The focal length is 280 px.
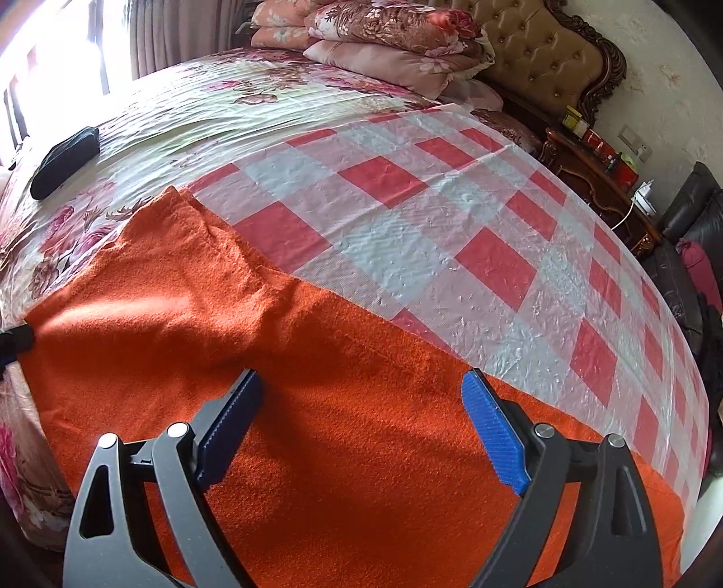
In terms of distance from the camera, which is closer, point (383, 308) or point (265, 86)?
point (383, 308)

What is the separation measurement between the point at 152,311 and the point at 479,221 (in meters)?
0.233

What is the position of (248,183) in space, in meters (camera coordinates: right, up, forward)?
(-0.086, 0.088, 0.186)

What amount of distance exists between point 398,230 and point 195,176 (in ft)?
1.242

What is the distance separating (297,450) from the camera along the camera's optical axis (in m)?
0.100

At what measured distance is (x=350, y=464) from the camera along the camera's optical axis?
10.0 cm

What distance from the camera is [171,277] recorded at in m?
0.131

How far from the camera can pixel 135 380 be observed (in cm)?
9.8

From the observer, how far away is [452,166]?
249 mm

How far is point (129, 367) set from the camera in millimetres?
99

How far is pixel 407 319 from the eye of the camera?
0.486 feet

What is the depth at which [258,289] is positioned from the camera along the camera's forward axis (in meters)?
0.131

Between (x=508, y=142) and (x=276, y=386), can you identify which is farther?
(x=508, y=142)

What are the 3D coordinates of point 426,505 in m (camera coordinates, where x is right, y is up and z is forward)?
(0.027, -0.088, 0.094)

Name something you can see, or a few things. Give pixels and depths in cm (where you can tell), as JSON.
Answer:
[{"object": "flowered bedspread", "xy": [217, 104], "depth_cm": 51.8}, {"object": "red-and-white checked plastic sheet", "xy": [406, 217], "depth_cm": 19.2}, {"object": "tufted headboard", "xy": [542, 59]}, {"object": "dark pouch", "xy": [63, 161]}]

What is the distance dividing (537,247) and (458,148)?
0.508 feet

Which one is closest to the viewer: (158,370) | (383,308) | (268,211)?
(158,370)

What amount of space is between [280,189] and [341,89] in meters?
0.719
